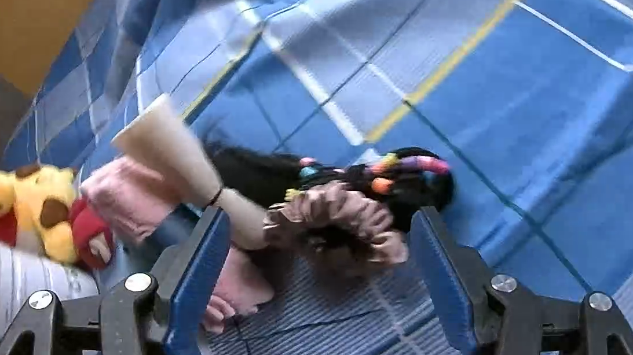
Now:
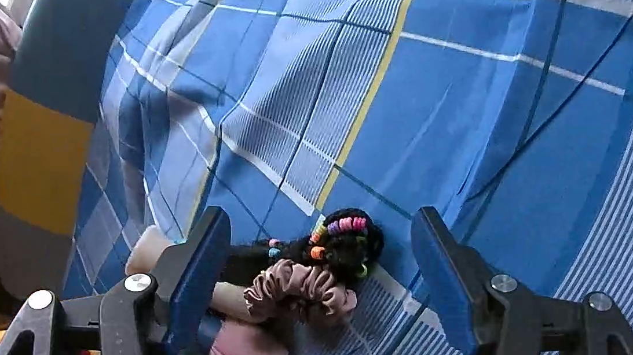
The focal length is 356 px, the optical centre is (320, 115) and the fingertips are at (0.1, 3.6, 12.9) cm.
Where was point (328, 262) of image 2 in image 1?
[392, 200]
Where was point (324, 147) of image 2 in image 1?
[395, 79]
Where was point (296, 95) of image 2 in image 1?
[375, 17]
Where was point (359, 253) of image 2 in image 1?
[427, 200]
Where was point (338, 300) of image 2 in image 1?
[391, 248]
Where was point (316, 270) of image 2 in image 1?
[375, 205]
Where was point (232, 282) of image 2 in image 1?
[240, 191]
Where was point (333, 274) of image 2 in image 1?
[393, 215]
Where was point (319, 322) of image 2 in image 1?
[337, 269]
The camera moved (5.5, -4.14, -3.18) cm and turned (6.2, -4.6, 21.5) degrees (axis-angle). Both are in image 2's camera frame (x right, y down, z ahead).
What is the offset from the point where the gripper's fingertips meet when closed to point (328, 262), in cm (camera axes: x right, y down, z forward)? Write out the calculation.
Match in image 1: (392, 200)
Lens distortion: small
With the camera's turn undone = (392, 200) rotated by (-6.2, 4.6, -21.5) degrees = (459, 204)
Disparity in x = 459 - 328 = 131 px
Pixels from centre = 459 - 320 = 139 px
Depth = (focal length * move right - pixels from centre * move ahead) / disparity = (356 * 5.5 - 139 * (-3.18)) / 131 = (1958 - (-442.02)) / 131 = 2400.02 / 131 = 18.3 cm
Right of the camera: about 0.5 cm
Down from the camera: about 8.0 cm
Offset = (right, down, depth) - fingertips = (0.5, 8.0, 18.3) - (0.1, 3.6, 12.9) = (0.4, 4.4, 5.4) cm
Between the fingers? no
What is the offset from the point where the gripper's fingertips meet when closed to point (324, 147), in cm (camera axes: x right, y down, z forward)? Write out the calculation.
Match in image 1: (395, 79)
Lens distortion: small
With the camera's turn undone = (395, 79) rotated by (-6.2, 4.6, -21.5) degrees = (412, 86)
Disparity in x = 412 - 324 = 88 px
Pixels from centre = 412 - 320 = 92 px
Depth = (focal length * move right - pixels from centre * move ahead) / disparity = (356 * 5.5 - 92 * (-3.18)) / 88 = (1958 - (-292.56)) / 88 = 2250.56 / 88 = 25.6 cm
Right of the camera = (x - centre x) * depth / focal length = (324 - 320) * 25.6 / 356 = 0.3 cm
Down from the camera = (y - centre y) * depth / focal length = (147 - 115) * 25.6 / 356 = 2.3 cm
Offset = (right, down, depth) - fingertips = (0.3, 2.3, 25.6) - (0.1, 3.6, 12.9) = (0.2, -1.3, 12.7) cm
Between the fingers? no
